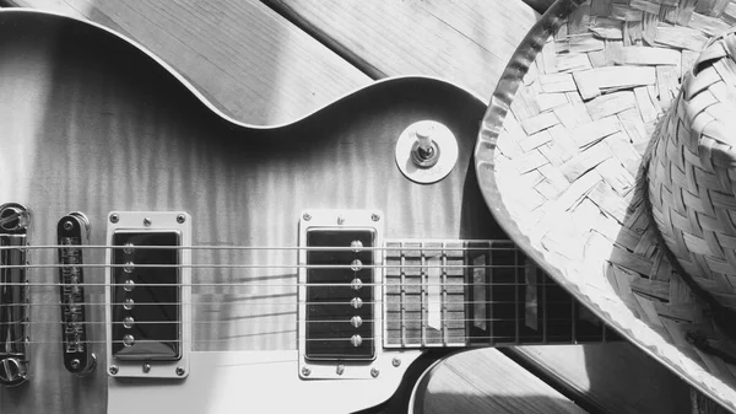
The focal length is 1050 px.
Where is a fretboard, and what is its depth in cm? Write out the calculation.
Pixel: (477, 297)
Opposite edges: (387, 283), (612, 332)
Apparent size = √((612 - 387)² + (332 - 283)²) = 230 px
True size ≈ 12.4 cm
Depth = focal length × true size / apparent size = 1050 × 12.4 / 230 = 56.6 cm
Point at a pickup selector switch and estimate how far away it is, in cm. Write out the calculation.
Pixel: (426, 151)
Opposite edges: (406, 177), (447, 127)
Apparent size = √((447 - 406)² + (177 - 127)²) = 65 px
True size ≈ 3.5 cm
Depth = focal length × true size / apparent size = 1050 × 3.5 / 65 = 56.5 cm
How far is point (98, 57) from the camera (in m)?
0.584
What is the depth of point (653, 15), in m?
0.514
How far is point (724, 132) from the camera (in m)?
0.439
